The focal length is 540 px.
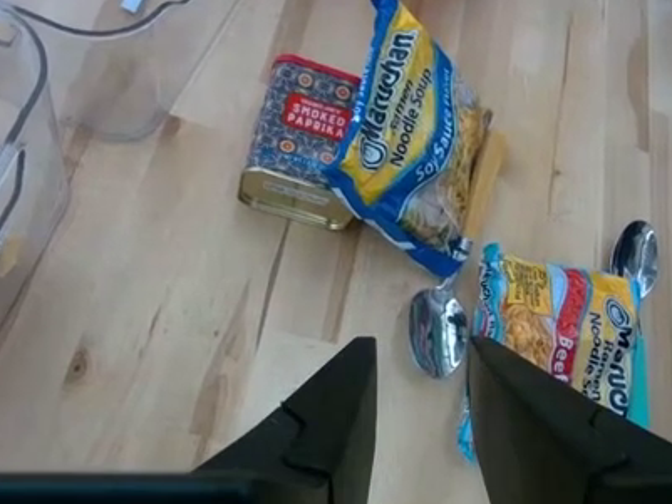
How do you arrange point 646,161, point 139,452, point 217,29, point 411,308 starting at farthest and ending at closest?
point 646,161 → point 217,29 → point 411,308 → point 139,452

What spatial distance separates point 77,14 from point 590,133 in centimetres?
36.8

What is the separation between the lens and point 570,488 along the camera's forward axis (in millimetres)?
60

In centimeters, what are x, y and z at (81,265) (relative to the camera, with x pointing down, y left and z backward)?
(0.7, 13.4, -29.6)

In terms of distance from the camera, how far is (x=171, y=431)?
28.0 cm

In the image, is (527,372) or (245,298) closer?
(527,372)

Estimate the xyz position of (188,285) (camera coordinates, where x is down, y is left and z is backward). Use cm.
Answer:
(1.9, 8.0, -30.5)

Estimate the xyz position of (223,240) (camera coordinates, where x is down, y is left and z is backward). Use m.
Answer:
(-0.007, 0.064, -0.318)

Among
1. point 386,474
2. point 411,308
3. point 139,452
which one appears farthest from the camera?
point 411,308

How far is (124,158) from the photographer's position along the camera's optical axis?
0.321 meters

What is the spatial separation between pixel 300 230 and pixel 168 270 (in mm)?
79

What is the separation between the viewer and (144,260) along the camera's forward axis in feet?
0.999

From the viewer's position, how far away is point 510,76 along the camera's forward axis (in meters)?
0.413

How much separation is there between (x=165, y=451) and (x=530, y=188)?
0.289 metres

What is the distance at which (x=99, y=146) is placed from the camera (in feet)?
1.048

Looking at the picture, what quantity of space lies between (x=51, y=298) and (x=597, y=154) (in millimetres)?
383

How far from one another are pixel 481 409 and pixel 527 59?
39.8cm

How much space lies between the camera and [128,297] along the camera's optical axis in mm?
296

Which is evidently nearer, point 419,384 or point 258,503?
point 258,503

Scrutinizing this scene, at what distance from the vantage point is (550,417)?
68 millimetres

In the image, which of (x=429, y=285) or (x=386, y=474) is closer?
(x=386, y=474)

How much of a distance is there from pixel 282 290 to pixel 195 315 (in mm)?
50

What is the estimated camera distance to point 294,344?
12.12 inches
